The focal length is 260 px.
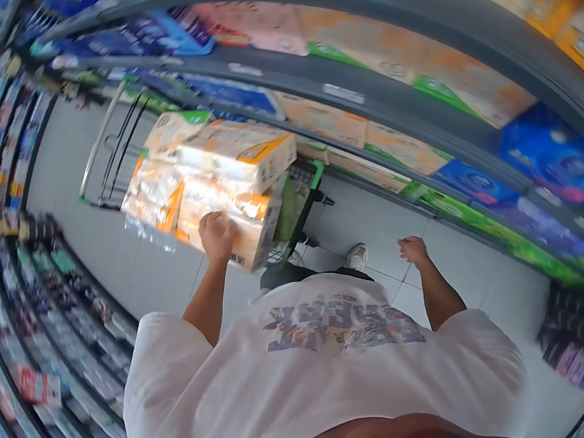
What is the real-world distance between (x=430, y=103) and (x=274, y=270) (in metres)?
0.643

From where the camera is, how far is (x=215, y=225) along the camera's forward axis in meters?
0.591

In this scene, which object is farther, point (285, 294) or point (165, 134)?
point (165, 134)

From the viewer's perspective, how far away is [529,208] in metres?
0.507

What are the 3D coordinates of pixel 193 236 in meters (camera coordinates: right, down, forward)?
(-0.285, 0.051, 0.700)

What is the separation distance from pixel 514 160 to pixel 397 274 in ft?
3.439

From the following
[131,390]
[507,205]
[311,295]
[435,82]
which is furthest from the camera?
[507,205]

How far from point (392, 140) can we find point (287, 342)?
0.657 metres

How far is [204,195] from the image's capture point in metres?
0.673

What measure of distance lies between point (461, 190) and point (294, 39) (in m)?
0.754

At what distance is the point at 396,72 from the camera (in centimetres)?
49.6

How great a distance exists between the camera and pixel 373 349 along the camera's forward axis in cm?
24.2

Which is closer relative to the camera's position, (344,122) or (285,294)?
(285,294)

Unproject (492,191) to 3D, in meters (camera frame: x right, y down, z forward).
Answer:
(0.657, -0.084, 0.641)

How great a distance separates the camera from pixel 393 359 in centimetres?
21.9

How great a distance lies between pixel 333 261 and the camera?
1399 mm

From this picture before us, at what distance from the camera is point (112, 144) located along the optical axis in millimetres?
729

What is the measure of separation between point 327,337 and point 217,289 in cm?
28.8

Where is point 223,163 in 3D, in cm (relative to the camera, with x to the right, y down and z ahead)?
(-16.3, -13.2, 58.3)

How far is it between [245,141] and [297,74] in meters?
0.216

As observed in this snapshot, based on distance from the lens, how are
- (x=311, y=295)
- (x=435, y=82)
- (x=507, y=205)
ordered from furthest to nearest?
(x=507, y=205) → (x=435, y=82) → (x=311, y=295)

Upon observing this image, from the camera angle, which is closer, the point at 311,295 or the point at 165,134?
the point at 311,295

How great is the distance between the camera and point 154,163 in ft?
2.433
